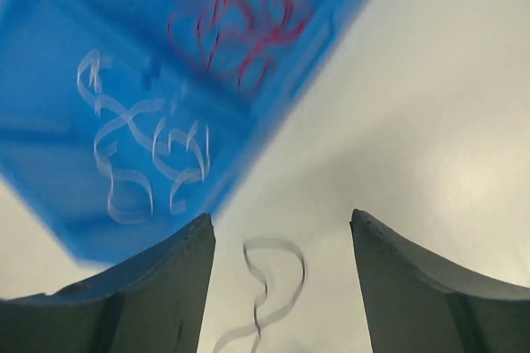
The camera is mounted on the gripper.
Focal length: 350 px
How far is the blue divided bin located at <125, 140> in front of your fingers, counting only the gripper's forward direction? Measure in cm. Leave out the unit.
19.2
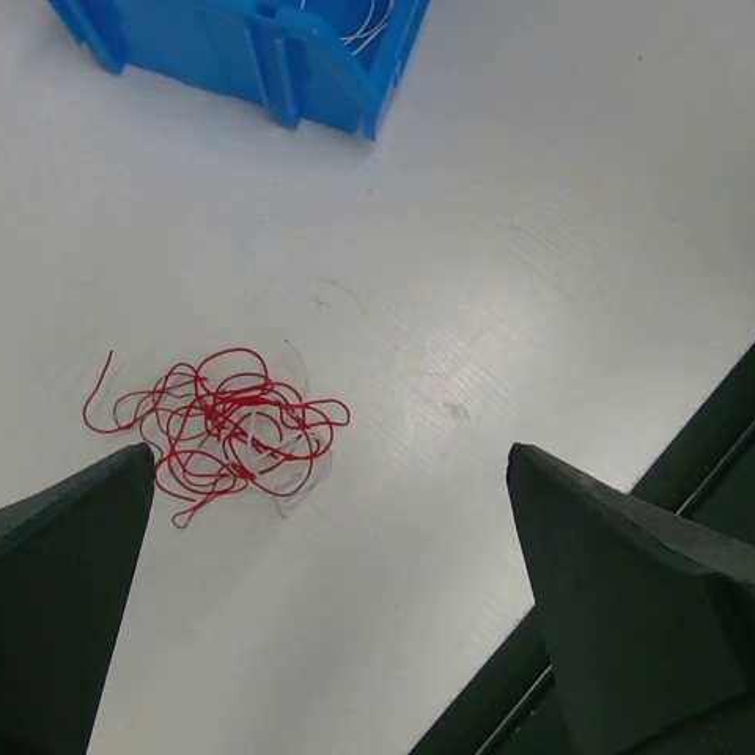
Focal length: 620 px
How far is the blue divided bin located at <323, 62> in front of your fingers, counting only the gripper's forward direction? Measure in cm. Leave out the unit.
27.7
